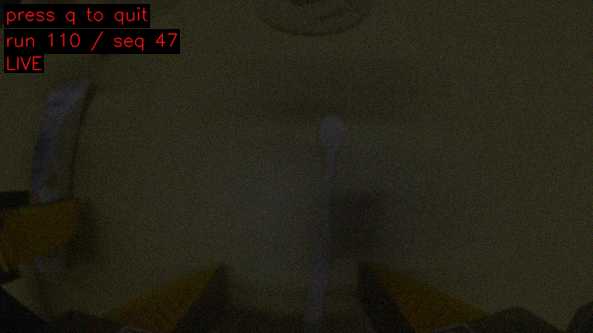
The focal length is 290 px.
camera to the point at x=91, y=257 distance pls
16.7 centimeters
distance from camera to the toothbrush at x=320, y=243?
15.1 centimeters
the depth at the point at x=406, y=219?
15.3 centimeters
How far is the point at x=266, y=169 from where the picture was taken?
16.8 centimeters
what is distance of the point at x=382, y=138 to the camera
16.4 centimeters
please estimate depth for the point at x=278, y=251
15.7 centimeters
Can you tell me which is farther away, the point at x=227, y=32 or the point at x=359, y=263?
the point at x=227, y=32
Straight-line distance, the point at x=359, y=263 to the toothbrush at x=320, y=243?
2.5 centimeters
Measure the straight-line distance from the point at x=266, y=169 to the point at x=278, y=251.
5.5 centimeters
